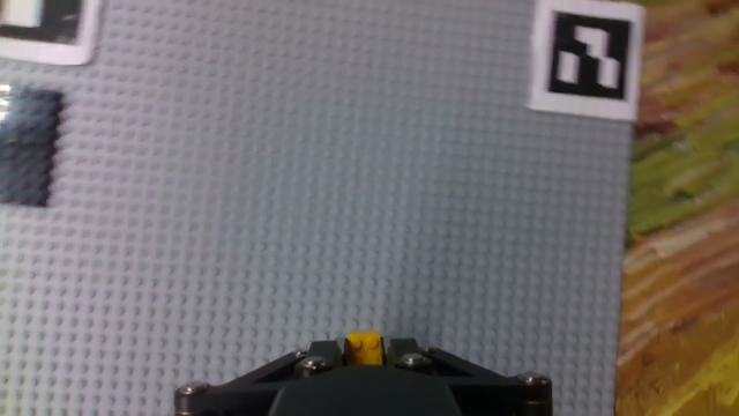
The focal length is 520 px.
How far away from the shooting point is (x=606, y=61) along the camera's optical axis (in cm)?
31.4

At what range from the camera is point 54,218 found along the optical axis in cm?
28.4

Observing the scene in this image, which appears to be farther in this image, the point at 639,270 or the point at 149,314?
the point at 639,270

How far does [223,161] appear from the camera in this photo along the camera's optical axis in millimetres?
293

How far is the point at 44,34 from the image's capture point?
0.288 m

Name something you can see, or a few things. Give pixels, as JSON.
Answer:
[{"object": "yellow Lego block", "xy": [366, 344]}]

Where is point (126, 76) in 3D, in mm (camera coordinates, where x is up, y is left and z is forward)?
(70, 137, 292)

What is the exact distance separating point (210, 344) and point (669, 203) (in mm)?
279

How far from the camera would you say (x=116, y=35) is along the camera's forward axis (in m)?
0.293

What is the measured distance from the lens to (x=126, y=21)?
0.960 ft

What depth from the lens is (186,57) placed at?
0.295 meters

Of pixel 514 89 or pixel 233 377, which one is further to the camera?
pixel 514 89

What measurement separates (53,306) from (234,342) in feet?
0.322

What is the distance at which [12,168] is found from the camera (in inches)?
11.08

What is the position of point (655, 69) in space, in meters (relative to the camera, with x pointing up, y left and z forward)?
(0.081, -0.171, 0.318)

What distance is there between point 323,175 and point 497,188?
3.99 inches

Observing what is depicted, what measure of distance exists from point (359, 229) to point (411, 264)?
0.036 metres
